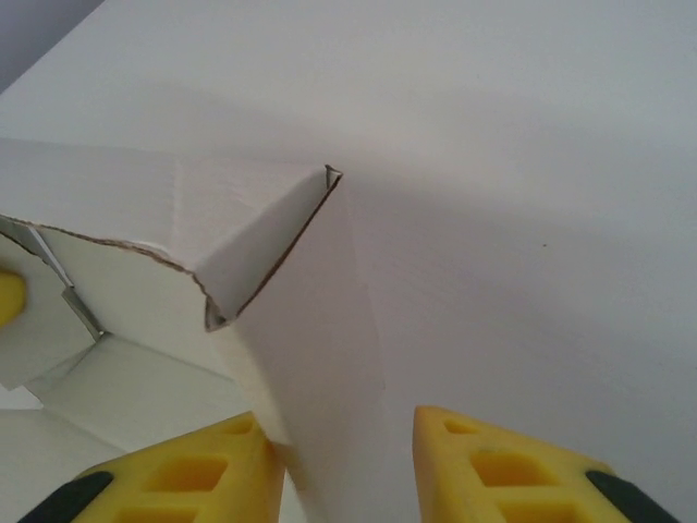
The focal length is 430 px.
Question: whats closer to the camera the surface at (560, 317) or the surface at (435, 92)
Answer: The surface at (560, 317)

Question: whether the surface at (208, 32) is farther from the viewer than the surface at (380, 226)
Write 1 for yes and 0 for no.
Answer: 1

Question: How far back from the lens is the surface at (463, 462)? Roughly is fine.
Answer: About 0.07 m

Question: quick q: the surface at (398, 363) under 0.3 m from the cam? Write 1 for yes and 0 for no.
Answer: 1

Question: How far into the scene is the surface at (444, 276), counting from the camera? Roughly is fine.
Answer: About 0.22 m

Question: The surface at (208, 32) from the surface at (444, 276), distance? Roughly is fine.
Answer: About 0.34 m

Question: How far are the surface at (398, 363) and the surface at (380, 226) from each other? Roughly is fine.
Answer: About 0.08 m

